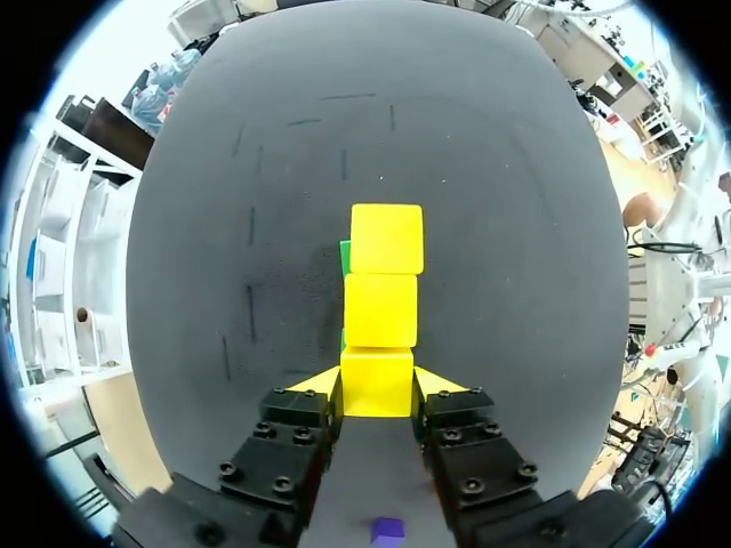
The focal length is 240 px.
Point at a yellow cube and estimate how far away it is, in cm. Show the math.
Position in the image: (386, 231)
Edges: (351, 238), (423, 239)
Size in pixels = √((423 - 351)² + (239 - 238)²) = 72 px
True size ≈ 3.0 cm
Depth = focal length · true size / size in pixels = 240 · 3.0 / 72 = 10.0 cm
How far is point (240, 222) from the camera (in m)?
0.188
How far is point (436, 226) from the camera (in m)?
0.191
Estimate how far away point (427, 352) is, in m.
0.184
